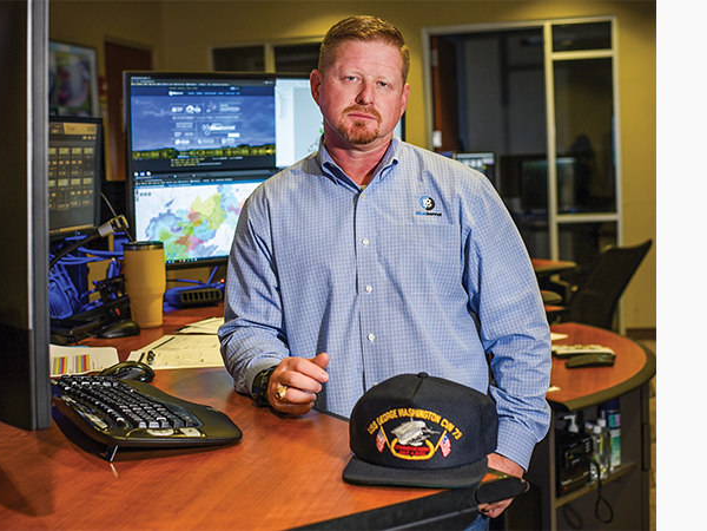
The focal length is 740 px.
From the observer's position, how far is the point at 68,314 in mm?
2157

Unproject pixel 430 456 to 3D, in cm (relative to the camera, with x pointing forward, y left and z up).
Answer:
(86, -9, -22)

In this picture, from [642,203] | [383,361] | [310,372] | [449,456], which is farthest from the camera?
[642,203]

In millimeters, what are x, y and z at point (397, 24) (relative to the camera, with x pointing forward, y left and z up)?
(6699, -399, 2186)

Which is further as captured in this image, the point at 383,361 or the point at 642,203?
the point at 642,203

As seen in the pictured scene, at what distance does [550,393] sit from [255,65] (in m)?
5.71

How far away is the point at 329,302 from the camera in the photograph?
4.89ft

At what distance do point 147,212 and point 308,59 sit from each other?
4974mm

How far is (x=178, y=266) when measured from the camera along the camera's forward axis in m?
2.33

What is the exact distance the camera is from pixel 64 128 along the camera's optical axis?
1.99 m

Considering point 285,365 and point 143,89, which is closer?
point 285,365

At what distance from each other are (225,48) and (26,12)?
6663 millimetres

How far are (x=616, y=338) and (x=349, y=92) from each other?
1.54 m

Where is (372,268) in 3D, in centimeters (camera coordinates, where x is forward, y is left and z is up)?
(148, -4, -1)

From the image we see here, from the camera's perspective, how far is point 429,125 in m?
6.69

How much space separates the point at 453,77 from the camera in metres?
6.72

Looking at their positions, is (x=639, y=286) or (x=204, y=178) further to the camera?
(x=639, y=286)

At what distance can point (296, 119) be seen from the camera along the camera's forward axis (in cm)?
252

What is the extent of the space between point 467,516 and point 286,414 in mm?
414

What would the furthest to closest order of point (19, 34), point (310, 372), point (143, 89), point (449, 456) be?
point (143, 89) > point (310, 372) > point (449, 456) > point (19, 34)

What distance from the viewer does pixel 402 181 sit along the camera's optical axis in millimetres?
1528

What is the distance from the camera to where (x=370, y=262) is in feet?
4.87

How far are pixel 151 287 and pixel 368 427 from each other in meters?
1.30
